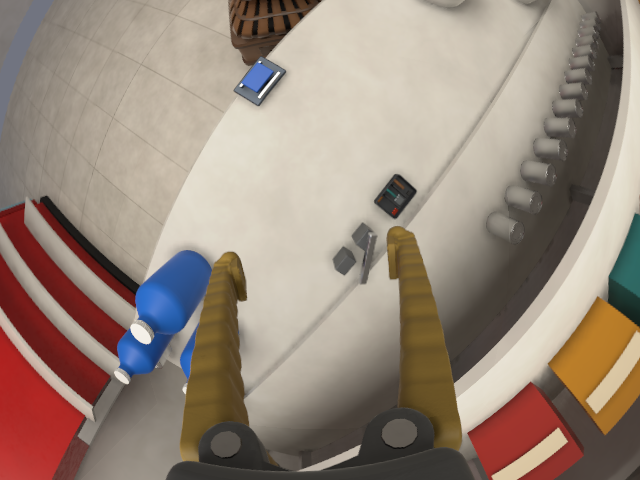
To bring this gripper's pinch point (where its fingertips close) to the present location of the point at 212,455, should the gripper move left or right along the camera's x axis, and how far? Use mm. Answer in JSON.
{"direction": "left", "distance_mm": 23}

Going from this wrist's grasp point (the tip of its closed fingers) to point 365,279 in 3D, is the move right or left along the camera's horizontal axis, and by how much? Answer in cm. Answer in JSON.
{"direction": "right", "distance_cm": 14.6}

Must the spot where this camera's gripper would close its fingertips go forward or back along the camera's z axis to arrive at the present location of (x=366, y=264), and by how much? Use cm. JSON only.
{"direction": "forward", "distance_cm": 47.4}

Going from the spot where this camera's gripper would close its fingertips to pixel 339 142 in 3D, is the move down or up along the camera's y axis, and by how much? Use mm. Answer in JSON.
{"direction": "up", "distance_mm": 308}

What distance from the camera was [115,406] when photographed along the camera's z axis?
112.3cm

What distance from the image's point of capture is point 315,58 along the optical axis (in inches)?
22.93

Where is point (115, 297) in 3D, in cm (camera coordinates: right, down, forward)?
(-138.5, 39.0, 118.6)

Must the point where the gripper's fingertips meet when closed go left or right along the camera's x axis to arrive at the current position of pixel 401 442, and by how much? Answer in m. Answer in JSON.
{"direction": "right", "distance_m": 0.025}

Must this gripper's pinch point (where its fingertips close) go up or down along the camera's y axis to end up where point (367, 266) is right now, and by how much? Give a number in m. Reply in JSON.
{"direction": "down", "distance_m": 0.062}

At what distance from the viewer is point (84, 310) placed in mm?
1084

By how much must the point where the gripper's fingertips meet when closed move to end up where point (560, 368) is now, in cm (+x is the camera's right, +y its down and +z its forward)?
(47.9, 23.5, 2.0)

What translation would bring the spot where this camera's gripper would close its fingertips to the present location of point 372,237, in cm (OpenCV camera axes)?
(15.4, -2.5, 43.9)

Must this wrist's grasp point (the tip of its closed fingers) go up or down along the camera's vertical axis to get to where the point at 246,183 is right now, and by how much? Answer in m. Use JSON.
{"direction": "up", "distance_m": 0.191}

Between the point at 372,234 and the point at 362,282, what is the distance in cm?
16.0

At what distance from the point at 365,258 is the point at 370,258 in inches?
0.60

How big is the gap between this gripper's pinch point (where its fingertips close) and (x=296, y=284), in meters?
0.614

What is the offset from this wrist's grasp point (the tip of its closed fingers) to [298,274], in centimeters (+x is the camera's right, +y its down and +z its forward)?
(-6.8, 10.0, 58.1)

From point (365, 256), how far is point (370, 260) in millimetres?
21

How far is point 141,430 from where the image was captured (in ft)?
3.700

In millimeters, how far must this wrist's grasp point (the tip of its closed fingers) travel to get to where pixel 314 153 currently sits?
529
